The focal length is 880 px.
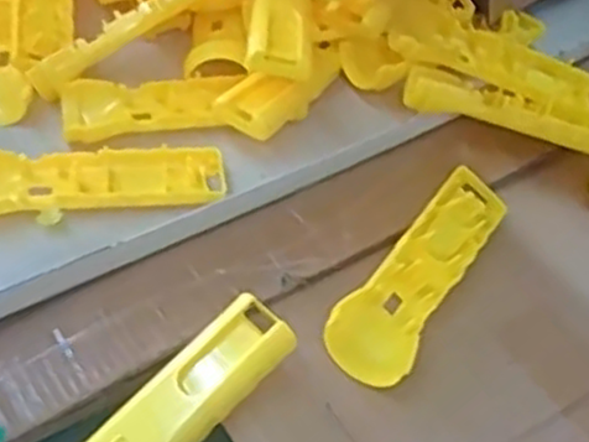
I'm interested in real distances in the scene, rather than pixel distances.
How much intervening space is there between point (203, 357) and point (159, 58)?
284 mm

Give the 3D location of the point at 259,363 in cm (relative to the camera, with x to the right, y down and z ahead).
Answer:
(-1.8, 7.5, 46.2)

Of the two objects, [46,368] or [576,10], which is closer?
[46,368]

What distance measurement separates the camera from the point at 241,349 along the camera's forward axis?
0.460 meters

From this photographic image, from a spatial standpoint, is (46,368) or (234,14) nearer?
(46,368)

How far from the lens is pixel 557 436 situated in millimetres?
471

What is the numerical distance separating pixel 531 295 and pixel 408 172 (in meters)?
0.113

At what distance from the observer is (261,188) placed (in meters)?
0.543

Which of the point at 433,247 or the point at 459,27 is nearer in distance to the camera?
the point at 433,247

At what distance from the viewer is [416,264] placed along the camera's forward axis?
0.514 metres

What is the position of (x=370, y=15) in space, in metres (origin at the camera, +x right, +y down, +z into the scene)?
(0.052, -0.140, 0.599)

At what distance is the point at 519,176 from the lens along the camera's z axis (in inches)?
23.20

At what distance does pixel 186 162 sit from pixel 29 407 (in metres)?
0.176

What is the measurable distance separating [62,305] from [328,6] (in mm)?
264

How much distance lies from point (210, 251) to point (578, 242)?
23.4cm

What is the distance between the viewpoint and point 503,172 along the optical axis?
23.19 inches

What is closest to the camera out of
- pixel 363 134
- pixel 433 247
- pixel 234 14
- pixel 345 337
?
pixel 345 337

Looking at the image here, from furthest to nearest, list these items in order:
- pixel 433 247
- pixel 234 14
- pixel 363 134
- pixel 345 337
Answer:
pixel 234 14 > pixel 363 134 > pixel 433 247 > pixel 345 337

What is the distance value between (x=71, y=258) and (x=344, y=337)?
159mm

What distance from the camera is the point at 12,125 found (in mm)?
592

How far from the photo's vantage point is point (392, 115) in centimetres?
58.8

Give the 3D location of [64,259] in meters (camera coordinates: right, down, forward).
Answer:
(-0.128, 0.021, 0.493)

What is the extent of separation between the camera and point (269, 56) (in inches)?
21.17
